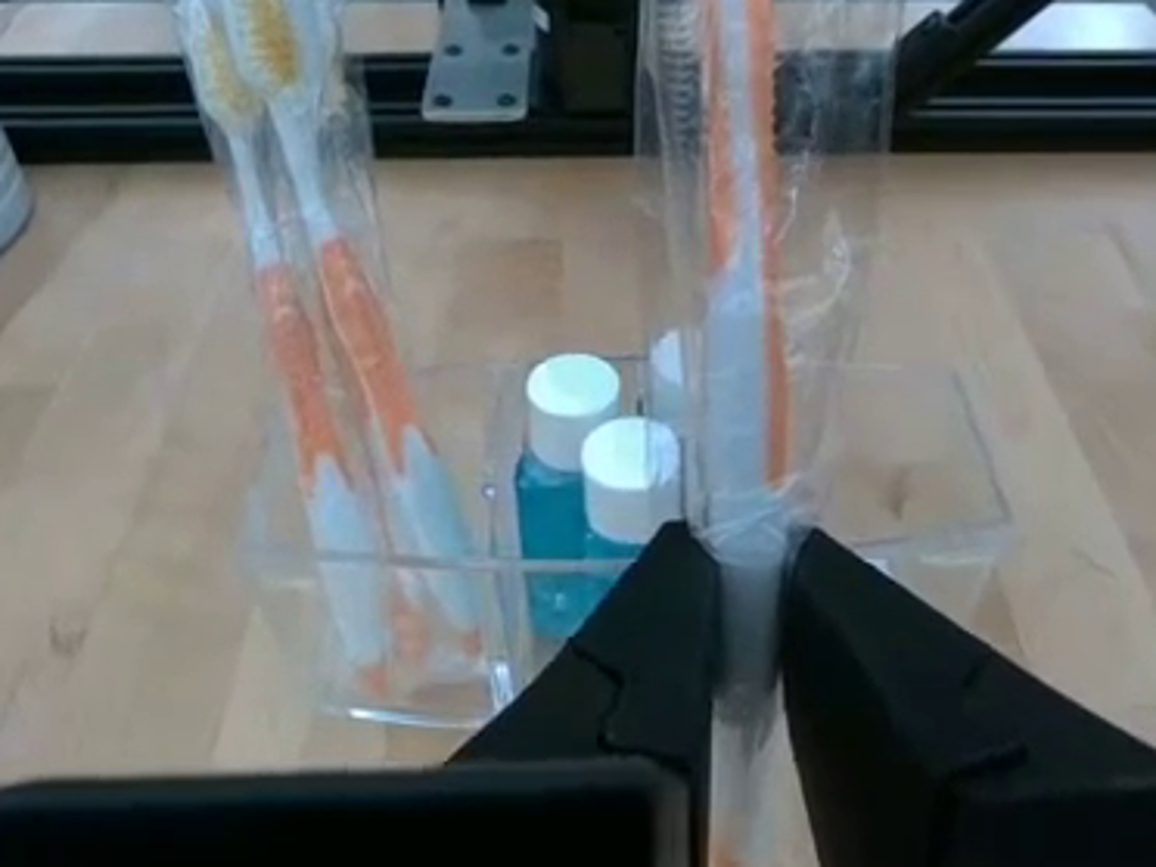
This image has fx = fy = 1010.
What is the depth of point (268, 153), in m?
0.233
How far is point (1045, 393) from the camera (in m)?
0.382
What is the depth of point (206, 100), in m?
0.231
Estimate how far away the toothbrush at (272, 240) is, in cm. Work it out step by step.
True span ~ 17.4 cm
Endpoints: (207, 0), (391, 675)
Apparent span = sqrt((391 - 207)**2 + (675 - 0)**2) = 700 px
Depth = focal length * true span / apparent span = 1010 * 17.4 / 700 = 25.1 cm
